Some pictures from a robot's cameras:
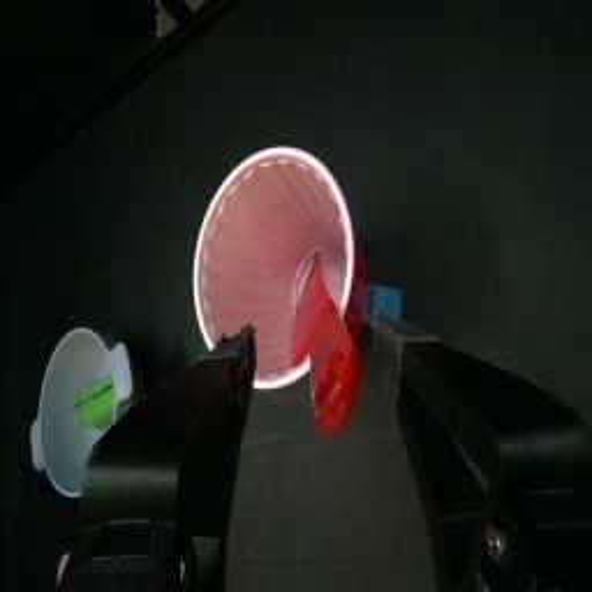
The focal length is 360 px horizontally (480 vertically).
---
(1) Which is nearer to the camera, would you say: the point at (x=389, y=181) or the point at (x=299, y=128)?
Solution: The point at (x=389, y=181).
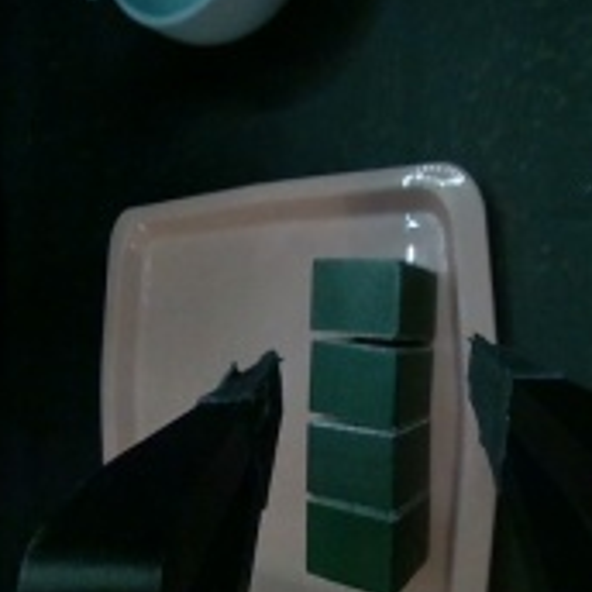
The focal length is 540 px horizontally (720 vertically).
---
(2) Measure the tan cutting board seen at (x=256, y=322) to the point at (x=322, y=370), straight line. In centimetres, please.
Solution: 6.7 cm.
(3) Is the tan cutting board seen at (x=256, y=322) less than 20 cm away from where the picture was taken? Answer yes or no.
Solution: No.
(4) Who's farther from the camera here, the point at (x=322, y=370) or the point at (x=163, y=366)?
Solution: The point at (x=163, y=366).
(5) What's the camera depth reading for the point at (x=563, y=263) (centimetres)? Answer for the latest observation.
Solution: 18.7 cm.
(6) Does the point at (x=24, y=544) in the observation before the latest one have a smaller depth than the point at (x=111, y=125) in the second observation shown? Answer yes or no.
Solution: No.
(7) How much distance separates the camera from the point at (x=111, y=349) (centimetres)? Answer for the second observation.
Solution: 31.3 cm.
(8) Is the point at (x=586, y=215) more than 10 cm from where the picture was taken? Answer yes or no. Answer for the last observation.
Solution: Yes.
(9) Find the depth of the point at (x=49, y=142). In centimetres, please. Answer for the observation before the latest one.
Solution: 47.9 cm.
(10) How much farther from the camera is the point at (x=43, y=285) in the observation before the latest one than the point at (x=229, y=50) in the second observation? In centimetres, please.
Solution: 19.8 cm.
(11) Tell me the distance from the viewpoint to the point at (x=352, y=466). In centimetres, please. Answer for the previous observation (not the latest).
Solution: 26.8 cm.
